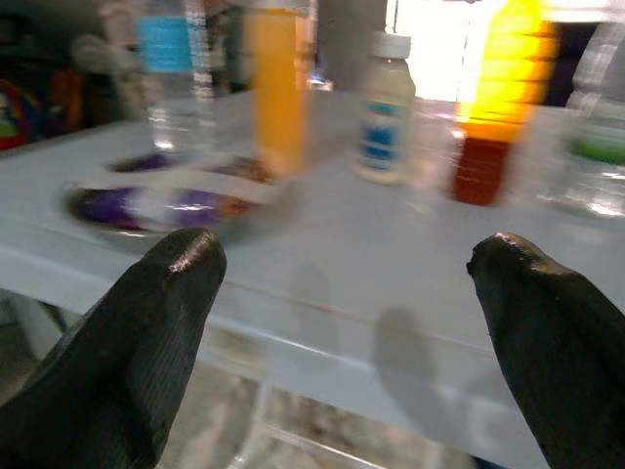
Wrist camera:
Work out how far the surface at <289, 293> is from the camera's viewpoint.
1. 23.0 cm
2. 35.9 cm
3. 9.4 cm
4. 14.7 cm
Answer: 1.
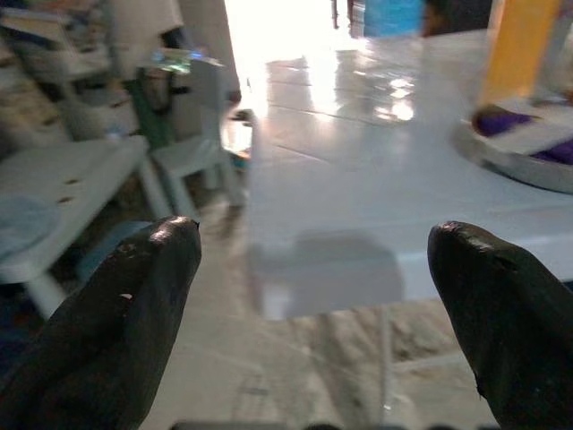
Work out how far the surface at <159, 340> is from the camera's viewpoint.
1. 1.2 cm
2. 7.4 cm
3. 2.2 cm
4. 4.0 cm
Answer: 2.
